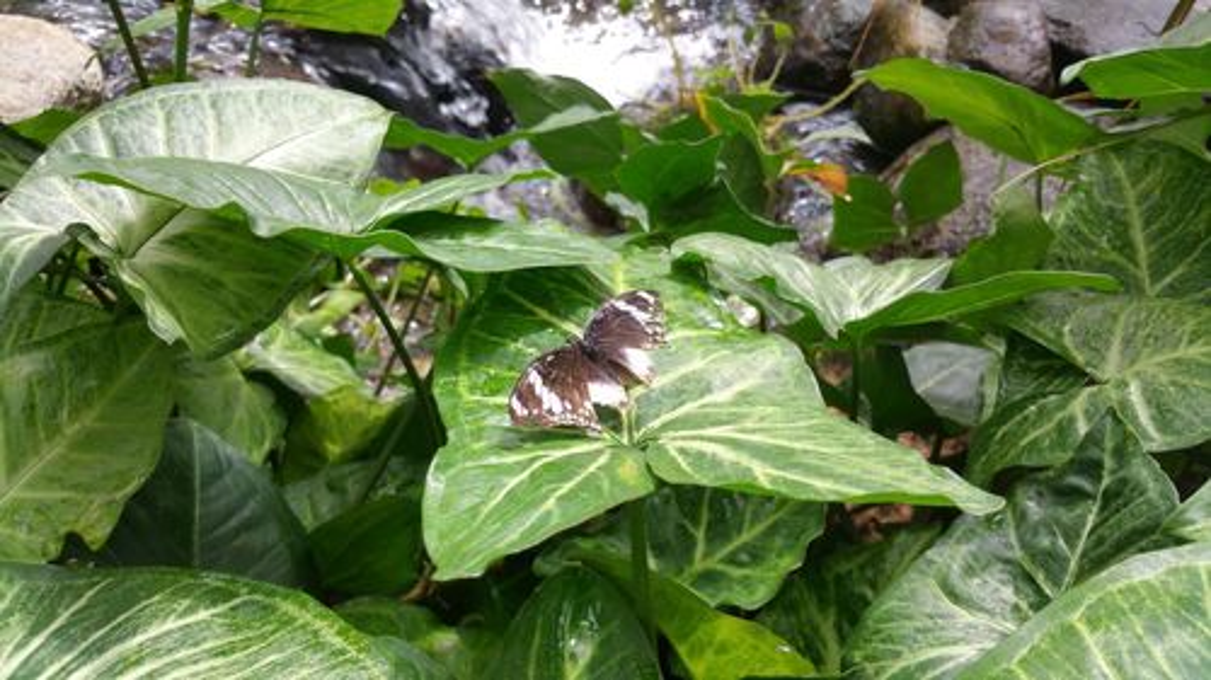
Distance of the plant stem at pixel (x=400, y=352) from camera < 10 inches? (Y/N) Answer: N.
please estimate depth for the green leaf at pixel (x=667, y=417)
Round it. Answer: Roughly 21 inches.
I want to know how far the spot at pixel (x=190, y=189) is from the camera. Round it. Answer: Roughly 20 inches.
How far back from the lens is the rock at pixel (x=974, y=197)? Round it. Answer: Roughly 66 inches.
